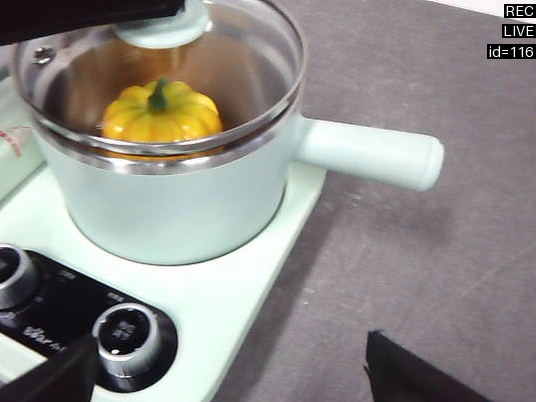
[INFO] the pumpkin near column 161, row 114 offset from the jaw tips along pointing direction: 194 millimetres.
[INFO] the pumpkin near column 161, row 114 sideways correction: Left: 45 millimetres.
